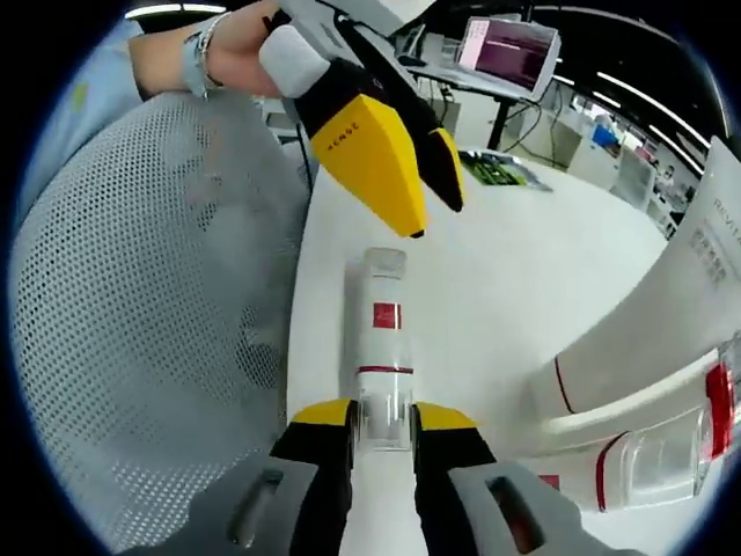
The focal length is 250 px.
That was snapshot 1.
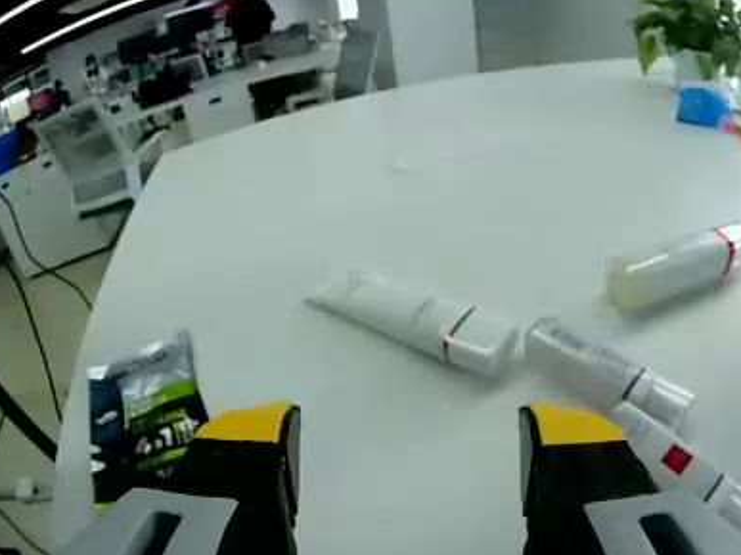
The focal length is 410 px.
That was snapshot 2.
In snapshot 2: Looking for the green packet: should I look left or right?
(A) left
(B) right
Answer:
(A)
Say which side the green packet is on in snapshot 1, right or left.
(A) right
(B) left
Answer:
(A)
